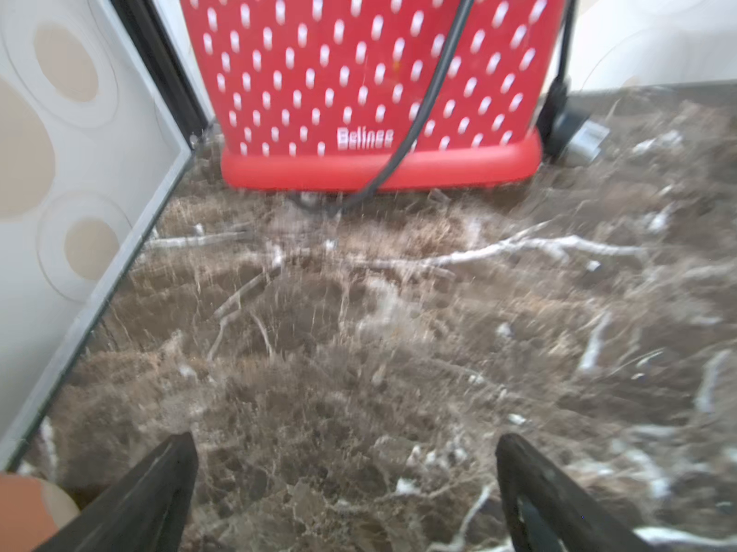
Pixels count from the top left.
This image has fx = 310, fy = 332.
What distance separates point [491, 299] from the camera? [centimetres] Reply in plain English. Measured from the camera, point [491, 299] is 22 centimetres away.
What distance separates point [484, 490] from the camera? [centimetres] Reply in plain English. The depth of point [484, 490] is 16 centimetres.
What depth does the camera see point [221, 451] at? [centimetres] Reply in plain English. From where the picture was taken, point [221, 451] is about 17 centimetres away.
Is the distance from the camera to point [61, 276] greater than the distance to point [573, 326]? Yes
camera to point [605, 398] distance pls
[centimetres] Reply in plain English. The z-distance from the camera to point [605, 398] is 18 centimetres.
